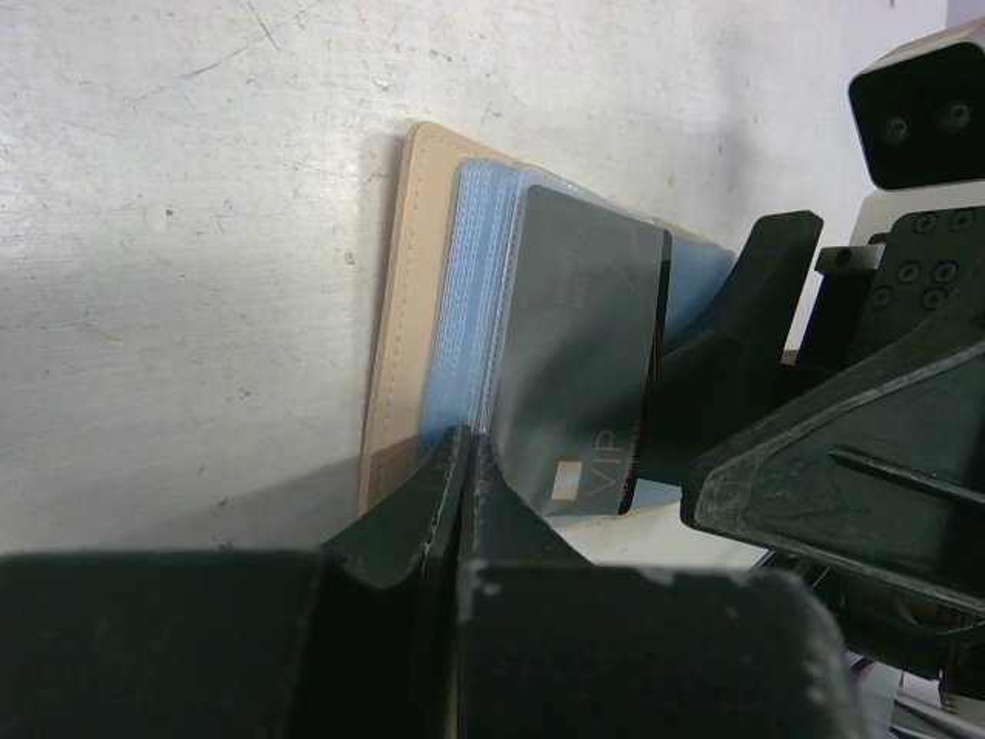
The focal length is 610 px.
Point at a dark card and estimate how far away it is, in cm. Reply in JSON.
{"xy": [587, 270], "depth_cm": 15.7}
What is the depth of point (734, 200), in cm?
26.0
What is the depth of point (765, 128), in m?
0.275
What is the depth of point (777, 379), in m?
0.203
